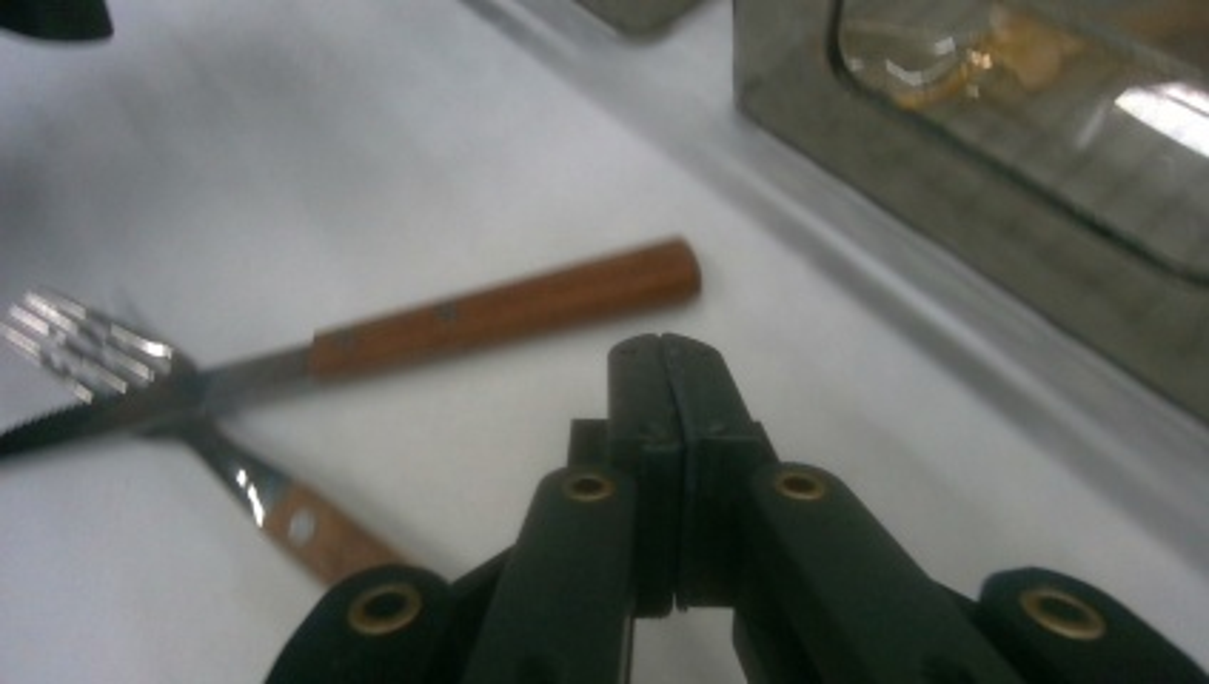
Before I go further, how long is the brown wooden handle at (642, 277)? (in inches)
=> around 3.7 in
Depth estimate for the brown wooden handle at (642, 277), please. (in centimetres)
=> Looks like 14.7 cm.
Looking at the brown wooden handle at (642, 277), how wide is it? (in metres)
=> Somewhere near 0.013 m.
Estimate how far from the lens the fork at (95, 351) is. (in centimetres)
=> Estimated at 18.1 cm.
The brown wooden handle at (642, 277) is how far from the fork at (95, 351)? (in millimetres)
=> ~163 mm
